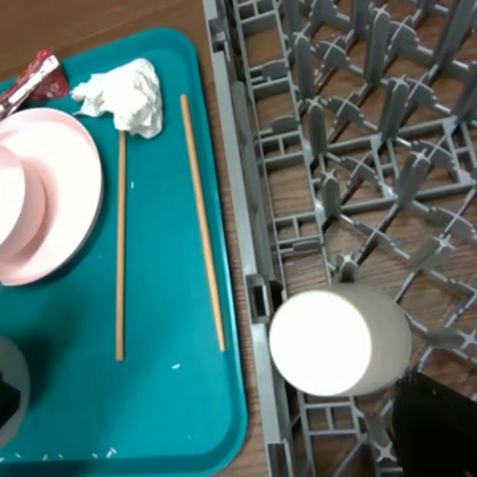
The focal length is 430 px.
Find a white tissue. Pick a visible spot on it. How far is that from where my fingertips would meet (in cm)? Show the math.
Where the fingertips would meet: at (186, 394), depth: about 9.5 cm
White tissue: at (121, 92), depth: about 39.8 cm
Ahead = object depth - fingertip depth = 39.8 - 9.5 = 30.3 cm
Right of the fingertips: about -6.1 cm
Down from the fingertips: about -16.9 cm
Total distance = sqrt(ahead^2 + right^2 + down^2) = sqrt(30.3^2 + (-6.1)^2 + (-16.9)^2) = 35.2 cm
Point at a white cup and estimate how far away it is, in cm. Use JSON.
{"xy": [339, 326], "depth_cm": 22.9}
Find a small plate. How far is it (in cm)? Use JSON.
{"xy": [41, 133], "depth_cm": 44.4}
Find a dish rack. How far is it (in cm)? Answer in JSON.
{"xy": [416, 111], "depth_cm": 33.9}
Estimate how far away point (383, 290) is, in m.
0.32
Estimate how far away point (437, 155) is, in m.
0.31
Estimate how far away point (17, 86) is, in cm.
45.8
